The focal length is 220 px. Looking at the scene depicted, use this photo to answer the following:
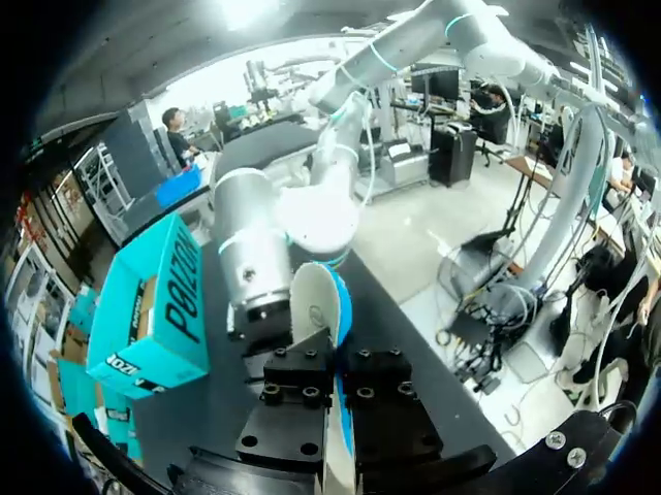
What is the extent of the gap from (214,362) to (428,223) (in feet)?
5.371

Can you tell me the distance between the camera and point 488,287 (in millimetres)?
795

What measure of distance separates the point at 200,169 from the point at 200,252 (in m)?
1.096

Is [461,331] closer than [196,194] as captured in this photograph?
Yes

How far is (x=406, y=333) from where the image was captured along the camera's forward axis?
334 millimetres

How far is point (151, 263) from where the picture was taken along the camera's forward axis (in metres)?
0.495

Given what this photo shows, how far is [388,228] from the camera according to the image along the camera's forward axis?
1.589m

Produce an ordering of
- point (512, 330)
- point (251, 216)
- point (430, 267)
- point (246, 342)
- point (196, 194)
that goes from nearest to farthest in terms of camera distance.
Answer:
point (251, 216) < point (246, 342) < point (512, 330) < point (196, 194) < point (430, 267)

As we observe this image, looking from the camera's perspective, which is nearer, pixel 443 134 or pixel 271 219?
pixel 271 219

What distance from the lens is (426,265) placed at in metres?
1.301

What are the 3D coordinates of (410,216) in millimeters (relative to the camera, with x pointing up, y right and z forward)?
(303, 589, 1669)

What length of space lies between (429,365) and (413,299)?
845 millimetres

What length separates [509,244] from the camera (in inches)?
36.34

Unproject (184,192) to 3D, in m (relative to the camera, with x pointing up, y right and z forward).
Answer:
(0.381, -0.944, 1.071)

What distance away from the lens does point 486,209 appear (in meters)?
1.655

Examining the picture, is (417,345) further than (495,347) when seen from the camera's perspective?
No

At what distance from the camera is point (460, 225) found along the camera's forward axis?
1.539 metres

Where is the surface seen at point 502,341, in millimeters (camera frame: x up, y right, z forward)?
(-430, 805, 773)

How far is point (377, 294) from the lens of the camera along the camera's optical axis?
1.302 ft

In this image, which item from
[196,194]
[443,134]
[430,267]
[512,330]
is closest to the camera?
[512,330]

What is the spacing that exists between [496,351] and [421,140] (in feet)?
6.412

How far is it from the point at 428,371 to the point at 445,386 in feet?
0.129

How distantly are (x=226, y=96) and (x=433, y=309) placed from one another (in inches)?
192.08
